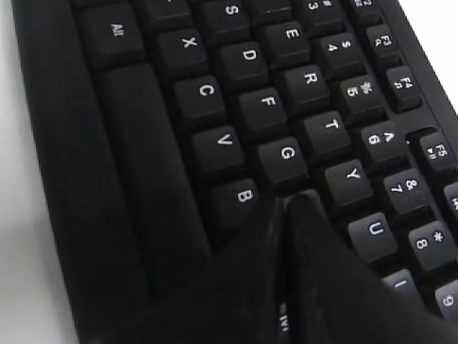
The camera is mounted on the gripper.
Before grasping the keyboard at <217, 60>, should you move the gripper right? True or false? false
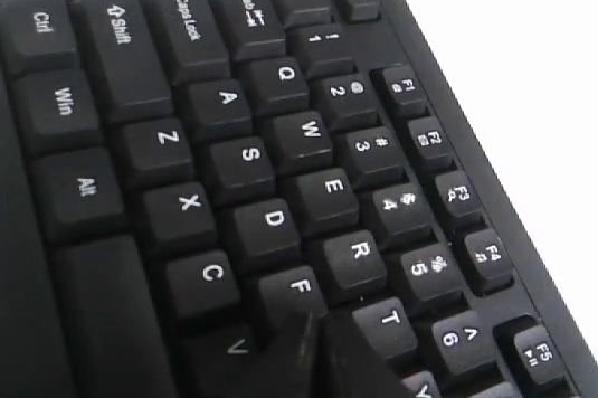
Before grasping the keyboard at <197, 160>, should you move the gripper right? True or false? false
